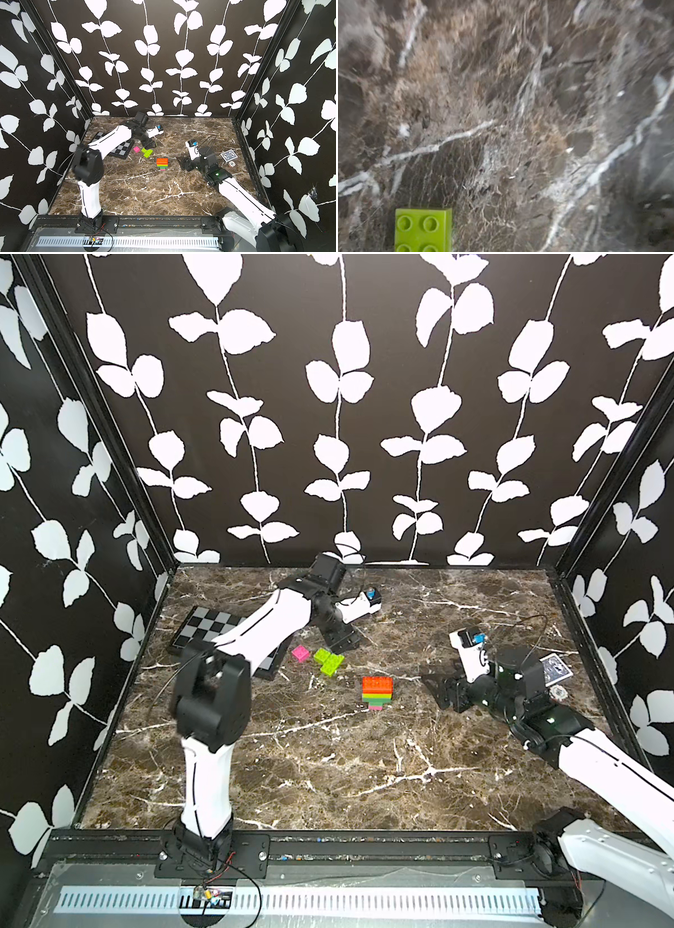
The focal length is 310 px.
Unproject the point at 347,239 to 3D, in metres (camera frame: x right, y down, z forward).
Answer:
(-0.109, 0.073, 0.196)

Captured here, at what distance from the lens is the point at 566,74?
0.209 m

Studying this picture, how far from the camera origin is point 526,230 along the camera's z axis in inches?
7.61

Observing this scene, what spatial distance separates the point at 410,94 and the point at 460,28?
5.4 cm

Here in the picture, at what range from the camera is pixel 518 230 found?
19.3cm

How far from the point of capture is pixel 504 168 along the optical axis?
20.0 centimetres

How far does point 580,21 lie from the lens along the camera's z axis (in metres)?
0.214

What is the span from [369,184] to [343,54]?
87 mm

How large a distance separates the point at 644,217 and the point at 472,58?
0.482 feet

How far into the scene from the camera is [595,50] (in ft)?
0.690

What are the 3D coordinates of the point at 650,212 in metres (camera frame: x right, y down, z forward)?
(0.089, 0.052, 0.192)

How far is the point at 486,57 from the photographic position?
8.37 inches

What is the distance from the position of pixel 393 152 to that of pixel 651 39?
7.15 inches

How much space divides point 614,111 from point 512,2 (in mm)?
95

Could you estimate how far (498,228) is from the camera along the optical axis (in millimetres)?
194

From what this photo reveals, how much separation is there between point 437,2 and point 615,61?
0.124 metres

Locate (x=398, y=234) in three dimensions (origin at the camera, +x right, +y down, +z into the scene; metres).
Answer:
(-0.065, 0.062, 0.176)

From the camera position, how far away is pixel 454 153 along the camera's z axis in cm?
20.3
